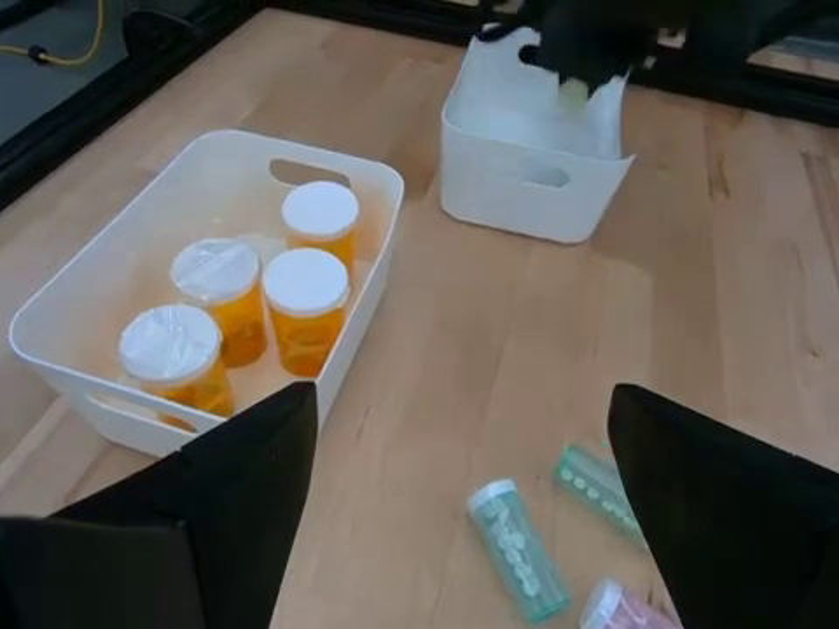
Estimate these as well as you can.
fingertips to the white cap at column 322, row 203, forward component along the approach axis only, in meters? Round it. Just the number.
0.24
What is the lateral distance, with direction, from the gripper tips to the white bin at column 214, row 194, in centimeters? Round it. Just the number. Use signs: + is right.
-14
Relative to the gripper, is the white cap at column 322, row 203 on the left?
yep
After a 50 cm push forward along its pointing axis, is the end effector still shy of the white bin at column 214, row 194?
nope
